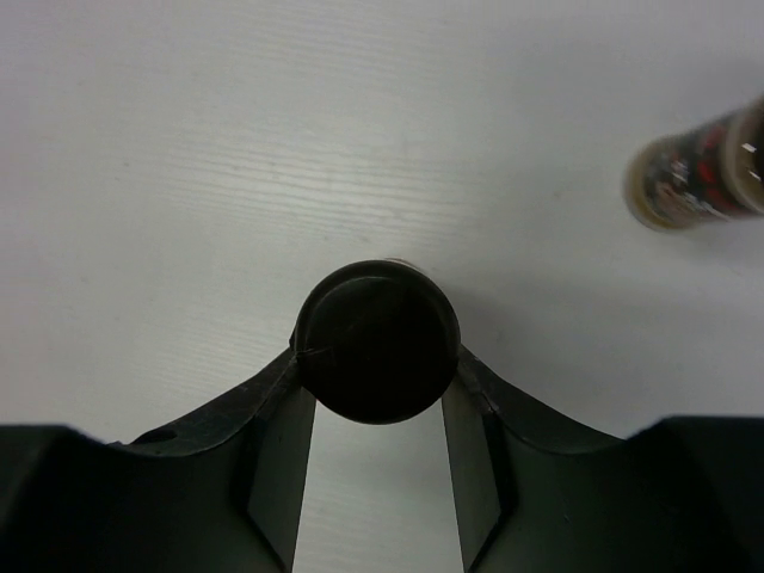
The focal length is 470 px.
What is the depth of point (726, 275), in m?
0.20
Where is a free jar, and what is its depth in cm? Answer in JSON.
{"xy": [698, 179], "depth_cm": 15.3}
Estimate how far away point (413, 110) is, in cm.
20.9
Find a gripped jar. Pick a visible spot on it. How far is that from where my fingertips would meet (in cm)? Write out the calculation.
Where the fingertips would meet: at (378, 350), depth ≈ 14.9 cm
Gripped jar: at (376, 336), depth ≈ 11.3 cm
Ahead = object depth - fingertip depth = 11.3 - 14.9 = -3.6 cm
Right of the fingertips ≈ 0.0 cm
Down from the fingertips ≈ -0.9 cm
Distance = √(ahead² + right² + down²) = √((-3.6)² + 0.0² + (-0.9)²) = 3.7 cm
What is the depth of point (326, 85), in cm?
21.1
